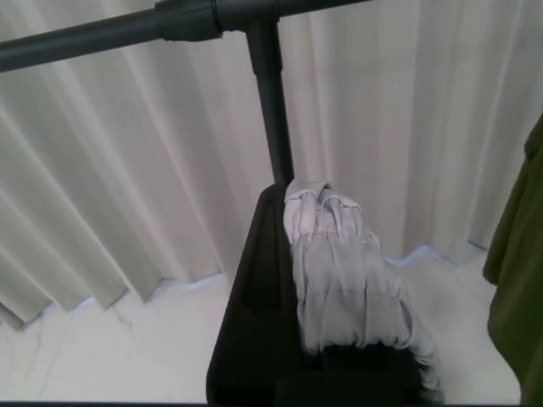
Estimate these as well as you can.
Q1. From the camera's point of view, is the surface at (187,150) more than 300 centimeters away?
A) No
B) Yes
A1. A) No

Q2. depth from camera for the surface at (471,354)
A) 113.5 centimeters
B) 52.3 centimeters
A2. A) 113.5 centimeters

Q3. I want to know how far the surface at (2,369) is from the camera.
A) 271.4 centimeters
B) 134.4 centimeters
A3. B) 134.4 centimeters

